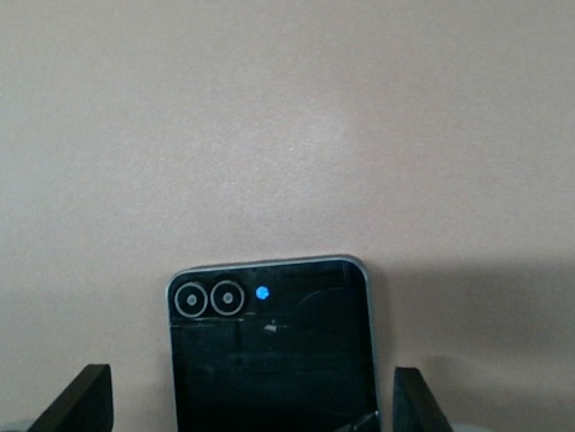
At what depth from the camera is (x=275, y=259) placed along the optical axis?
0.184 m

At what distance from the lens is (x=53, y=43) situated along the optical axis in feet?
0.664

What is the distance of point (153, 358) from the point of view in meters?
0.191

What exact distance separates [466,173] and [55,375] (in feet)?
0.597

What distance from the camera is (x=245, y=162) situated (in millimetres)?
187

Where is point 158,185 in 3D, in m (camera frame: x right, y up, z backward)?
(-0.052, 0.013, -0.192)

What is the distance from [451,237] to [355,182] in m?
0.040

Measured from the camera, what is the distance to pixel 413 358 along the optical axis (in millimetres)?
174

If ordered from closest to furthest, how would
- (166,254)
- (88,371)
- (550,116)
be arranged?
1. (88,371)
2. (550,116)
3. (166,254)

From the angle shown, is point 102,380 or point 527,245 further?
point 527,245

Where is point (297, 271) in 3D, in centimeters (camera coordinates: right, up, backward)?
(0.4, -2.0, -17.4)

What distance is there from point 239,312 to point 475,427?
0.301 feet

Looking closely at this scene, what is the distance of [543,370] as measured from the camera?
0.548ft

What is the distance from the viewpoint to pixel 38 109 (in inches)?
7.97

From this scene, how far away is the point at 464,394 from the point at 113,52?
19.1 cm

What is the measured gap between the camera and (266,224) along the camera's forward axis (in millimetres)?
185

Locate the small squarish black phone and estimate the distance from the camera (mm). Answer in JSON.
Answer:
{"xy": [271, 376], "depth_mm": 175}

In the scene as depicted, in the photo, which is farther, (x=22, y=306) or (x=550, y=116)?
(x=22, y=306)
